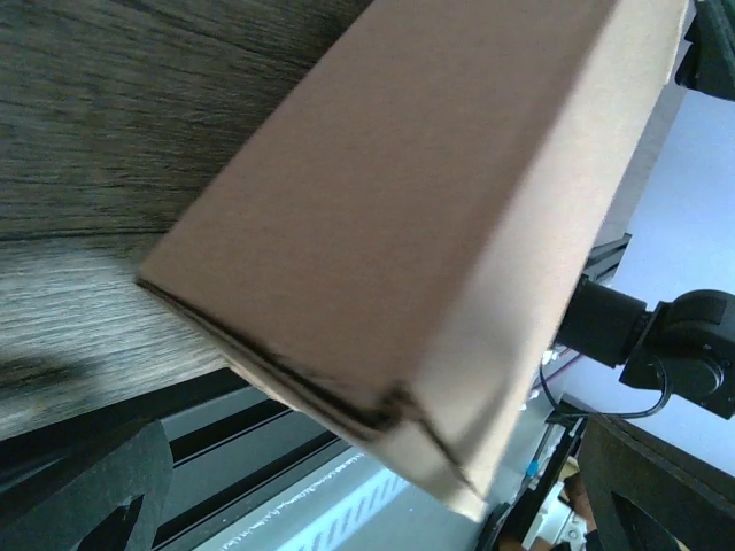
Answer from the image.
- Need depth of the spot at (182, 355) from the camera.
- approx. 4.4 in
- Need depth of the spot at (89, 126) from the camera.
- approx. 3.0 in
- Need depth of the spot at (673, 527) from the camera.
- approx. 2.6 in
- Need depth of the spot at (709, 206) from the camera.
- approx. 22.8 in
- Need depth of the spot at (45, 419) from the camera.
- approx. 3.6 in
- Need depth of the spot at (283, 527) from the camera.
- approx. 7.1 in
